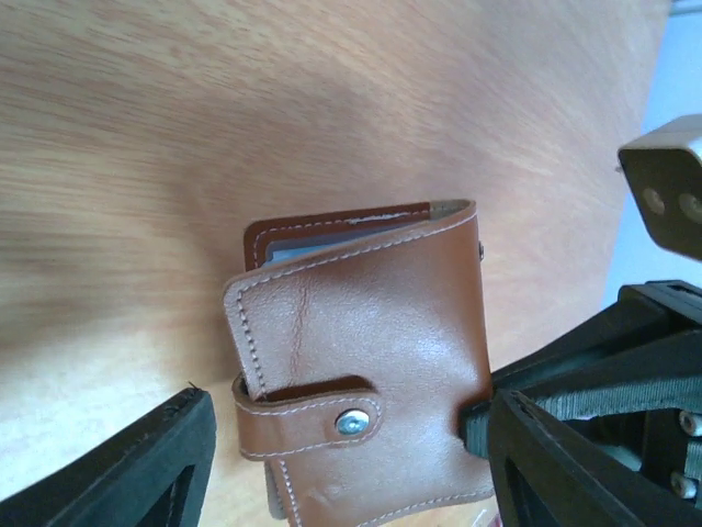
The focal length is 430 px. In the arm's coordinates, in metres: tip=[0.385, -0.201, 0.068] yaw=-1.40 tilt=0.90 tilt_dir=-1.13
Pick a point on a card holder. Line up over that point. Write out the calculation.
Card holder: pixel (357, 318)
Where the gripper would land: (296, 385)
Gap right in the picture: about 0.017 m
Gap up in the picture: about 0.014 m
Picture right, in the arm's axes = (cos(yaw), sin(yaw)) = (cos(-1.40), sin(-1.40)) = (0.170, -0.985)
Picture up, in the arm's axes = (-sin(yaw), cos(yaw)) = (0.985, 0.170)
Move = gap right * picture right + gap up * picture up = 0.017 * (0.170, -0.985) + 0.014 * (0.985, 0.170) = (0.017, -0.014) m
Target = tip + move = (0.385, -0.201) + (0.017, -0.014) = (0.402, -0.215) m
Distance to move = sqrt(0.017^2 + (-0.014)^2) = 0.022 m
Lined up to begin with (within 0.02 m)? 0.022 >= 0.02, so no
